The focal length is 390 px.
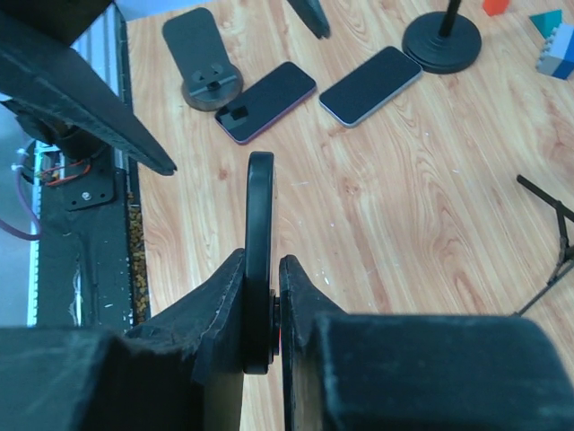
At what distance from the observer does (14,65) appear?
0.13 m

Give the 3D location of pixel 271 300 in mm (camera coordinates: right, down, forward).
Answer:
(-5, 26, 117)

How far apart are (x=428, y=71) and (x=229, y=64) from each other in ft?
0.95

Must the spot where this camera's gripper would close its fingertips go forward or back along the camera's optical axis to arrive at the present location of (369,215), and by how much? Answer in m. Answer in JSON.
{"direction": "forward", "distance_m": 0.332}

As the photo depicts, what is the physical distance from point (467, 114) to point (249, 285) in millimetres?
513

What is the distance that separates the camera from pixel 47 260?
1.592ft

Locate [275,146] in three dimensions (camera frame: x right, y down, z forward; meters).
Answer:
(-0.015, -0.094, 0.531)

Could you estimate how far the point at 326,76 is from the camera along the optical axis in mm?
572

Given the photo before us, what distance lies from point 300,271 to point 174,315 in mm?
47

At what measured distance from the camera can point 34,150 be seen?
1.837 ft

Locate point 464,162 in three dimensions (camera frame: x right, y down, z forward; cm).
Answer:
(23.0, -6.9, 50.0)

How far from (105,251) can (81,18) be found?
375 mm

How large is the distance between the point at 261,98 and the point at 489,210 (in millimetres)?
339

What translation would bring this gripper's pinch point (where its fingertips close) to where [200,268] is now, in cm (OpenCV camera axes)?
(-9.8, 4.7, 32.2)

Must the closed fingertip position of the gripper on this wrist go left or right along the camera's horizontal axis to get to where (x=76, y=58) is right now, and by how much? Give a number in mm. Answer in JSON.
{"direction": "left", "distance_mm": 88}

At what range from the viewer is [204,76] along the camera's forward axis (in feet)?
1.78

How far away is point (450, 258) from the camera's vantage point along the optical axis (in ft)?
1.49

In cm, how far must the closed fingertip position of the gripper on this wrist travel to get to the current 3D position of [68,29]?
13.6

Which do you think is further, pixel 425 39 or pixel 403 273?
pixel 425 39

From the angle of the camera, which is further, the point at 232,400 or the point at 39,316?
the point at 39,316

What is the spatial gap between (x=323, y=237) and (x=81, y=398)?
0.45 meters

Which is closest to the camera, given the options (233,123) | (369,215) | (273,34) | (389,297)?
(389,297)

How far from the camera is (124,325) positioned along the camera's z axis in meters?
0.45

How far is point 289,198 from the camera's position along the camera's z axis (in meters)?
0.50

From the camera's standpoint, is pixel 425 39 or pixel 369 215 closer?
pixel 369 215

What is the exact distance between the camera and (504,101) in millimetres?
531

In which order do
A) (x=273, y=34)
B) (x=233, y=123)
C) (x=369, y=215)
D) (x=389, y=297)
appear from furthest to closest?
(x=273, y=34) → (x=233, y=123) → (x=369, y=215) → (x=389, y=297)
